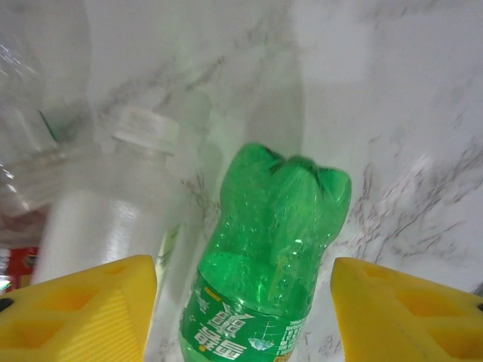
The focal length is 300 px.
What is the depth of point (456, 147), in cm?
17.4
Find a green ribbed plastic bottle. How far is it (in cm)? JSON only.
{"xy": [273, 241], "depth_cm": 12.8}
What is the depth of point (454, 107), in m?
0.173
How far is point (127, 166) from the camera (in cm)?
15.4
